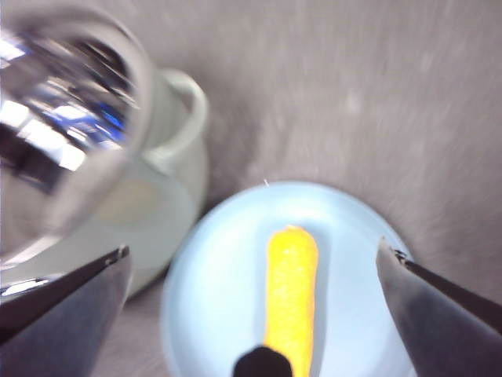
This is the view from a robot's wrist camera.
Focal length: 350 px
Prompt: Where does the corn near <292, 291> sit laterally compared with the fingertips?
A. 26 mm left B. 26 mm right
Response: B

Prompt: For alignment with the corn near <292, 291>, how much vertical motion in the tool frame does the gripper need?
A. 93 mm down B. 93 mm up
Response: A

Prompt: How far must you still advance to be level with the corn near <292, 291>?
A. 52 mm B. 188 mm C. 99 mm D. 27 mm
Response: C

